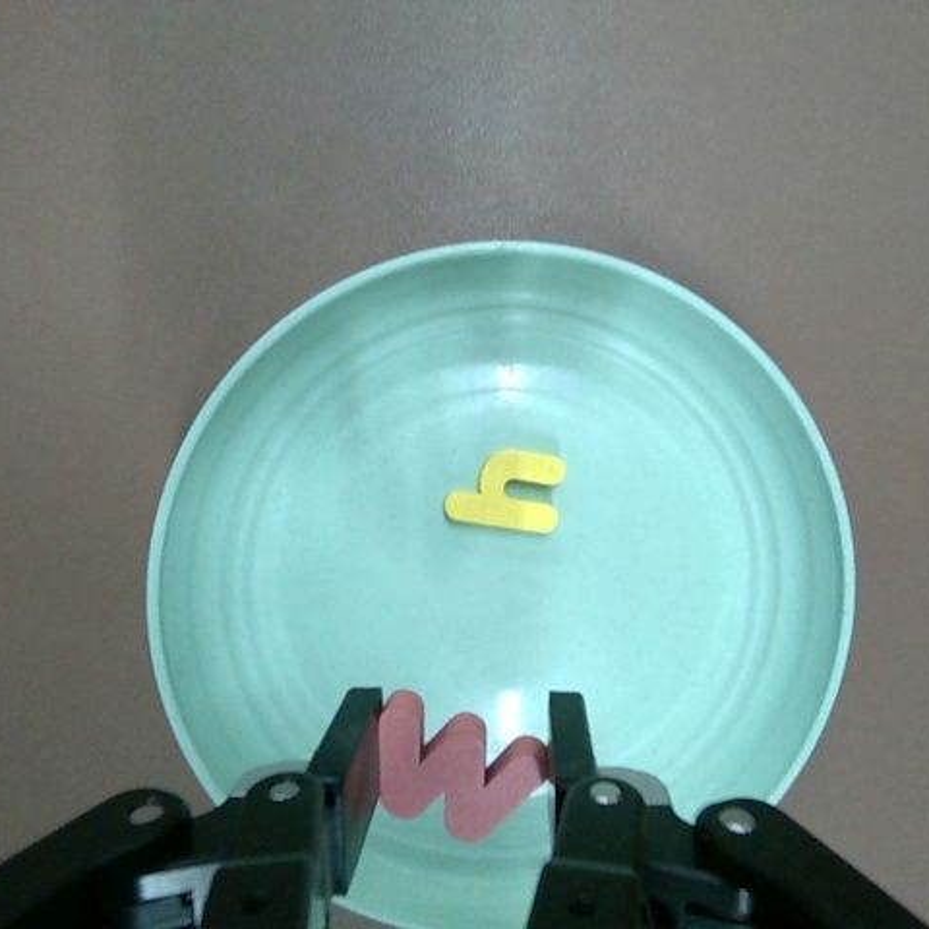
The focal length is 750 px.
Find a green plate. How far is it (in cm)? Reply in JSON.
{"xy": [684, 599], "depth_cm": 23.6}
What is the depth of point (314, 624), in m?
0.226
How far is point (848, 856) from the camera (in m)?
0.255
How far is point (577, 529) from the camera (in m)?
0.232
